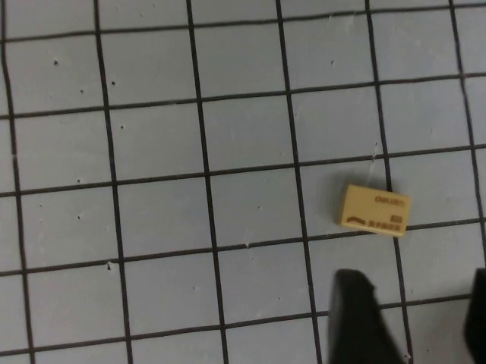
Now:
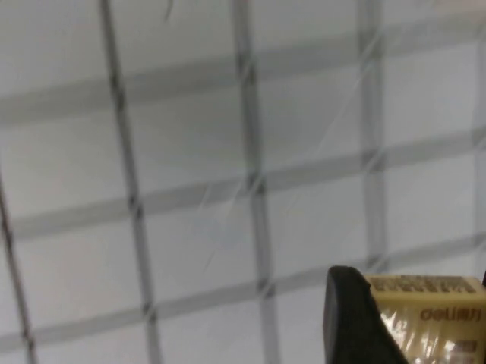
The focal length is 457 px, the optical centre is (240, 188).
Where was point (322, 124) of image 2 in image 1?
out of view
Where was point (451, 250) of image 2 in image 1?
out of view
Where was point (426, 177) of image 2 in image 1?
out of view
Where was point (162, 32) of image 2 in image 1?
out of view
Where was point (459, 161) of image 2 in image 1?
out of view
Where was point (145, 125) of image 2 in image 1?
out of view
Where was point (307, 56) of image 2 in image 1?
out of view
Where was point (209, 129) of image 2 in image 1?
out of view
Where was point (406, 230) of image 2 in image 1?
[478, 64]
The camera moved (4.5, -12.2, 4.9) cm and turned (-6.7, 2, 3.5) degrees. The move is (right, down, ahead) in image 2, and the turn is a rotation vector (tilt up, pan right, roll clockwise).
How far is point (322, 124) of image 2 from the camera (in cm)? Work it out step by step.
Match in image 1: out of view, so can't triangulate
Depth ≈ 18.4 cm
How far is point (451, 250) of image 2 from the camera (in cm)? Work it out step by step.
Match in image 1: out of view, so can't triangulate
Depth ≈ 19.9 cm
